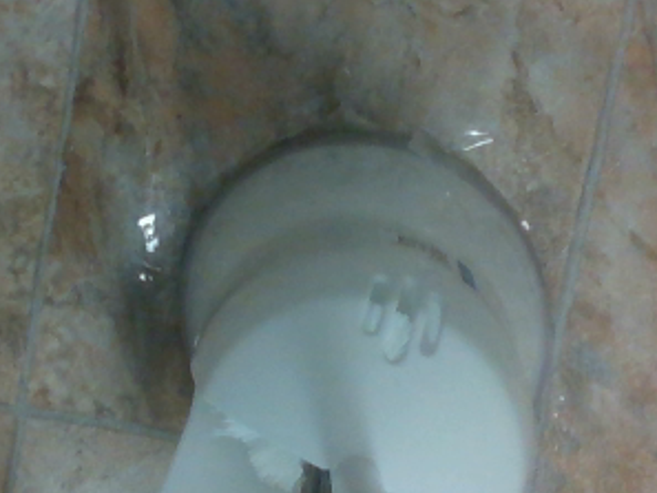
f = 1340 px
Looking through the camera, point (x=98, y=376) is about 46 centimetres away.
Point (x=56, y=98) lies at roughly 45 centimetres from the camera.
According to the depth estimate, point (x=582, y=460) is 46 centimetres from the camera.
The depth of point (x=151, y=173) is 45 centimetres.
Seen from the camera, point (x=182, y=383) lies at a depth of 46 centimetres.
